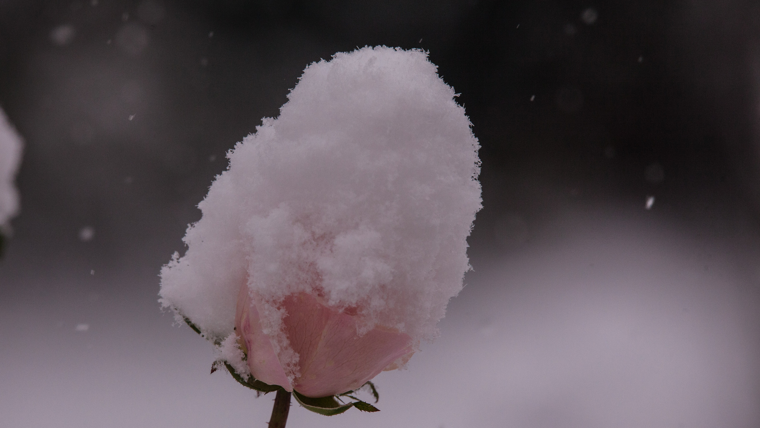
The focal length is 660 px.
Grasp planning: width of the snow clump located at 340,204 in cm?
about 4.8 cm

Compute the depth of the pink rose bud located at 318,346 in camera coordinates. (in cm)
about 12.1 cm

